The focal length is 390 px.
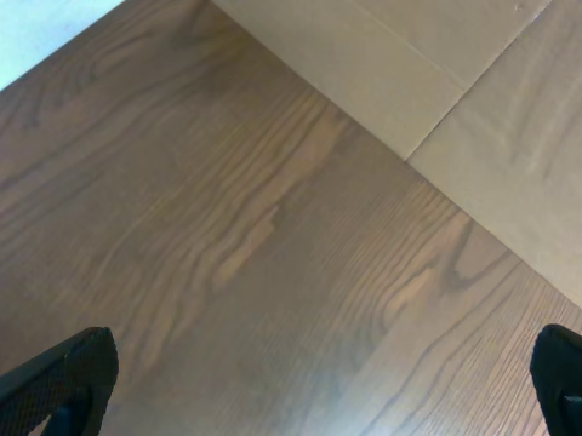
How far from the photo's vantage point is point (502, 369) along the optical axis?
449mm

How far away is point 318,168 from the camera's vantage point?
1.636 feet

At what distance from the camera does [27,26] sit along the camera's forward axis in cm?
46.8

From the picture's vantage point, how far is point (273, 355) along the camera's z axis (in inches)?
17.40

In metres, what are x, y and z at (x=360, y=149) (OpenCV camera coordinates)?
(0.092, -0.089, 0.508)

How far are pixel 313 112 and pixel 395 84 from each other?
0.461 ft

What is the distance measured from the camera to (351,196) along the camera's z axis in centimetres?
49.2

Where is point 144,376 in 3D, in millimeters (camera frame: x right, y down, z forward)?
(-154, 168, 431)

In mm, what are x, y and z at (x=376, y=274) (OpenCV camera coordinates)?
(104, 68, 470)

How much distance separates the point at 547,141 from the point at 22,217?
541 millimetres

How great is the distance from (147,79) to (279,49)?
0.17 metres

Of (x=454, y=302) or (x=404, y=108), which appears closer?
(x=404, y=108)

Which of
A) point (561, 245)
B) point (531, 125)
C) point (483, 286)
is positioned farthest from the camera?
point (483, 286)

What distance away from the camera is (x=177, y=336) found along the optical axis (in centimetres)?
44.2

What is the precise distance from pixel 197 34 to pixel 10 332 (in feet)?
1.36

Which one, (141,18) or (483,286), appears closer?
(483,286)

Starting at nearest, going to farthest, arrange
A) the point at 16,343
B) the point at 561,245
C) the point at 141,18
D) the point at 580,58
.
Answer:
the point at 580,58 < the point at 561,245 < the point at 16,343 < the point at 141,18

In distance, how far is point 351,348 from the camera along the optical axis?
1.470 feet

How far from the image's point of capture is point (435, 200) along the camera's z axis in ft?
1.63

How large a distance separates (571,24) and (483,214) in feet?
0.90

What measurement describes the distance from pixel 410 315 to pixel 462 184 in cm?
16.8

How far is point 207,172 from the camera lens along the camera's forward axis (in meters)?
0.49

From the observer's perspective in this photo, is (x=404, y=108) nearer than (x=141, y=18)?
Yes
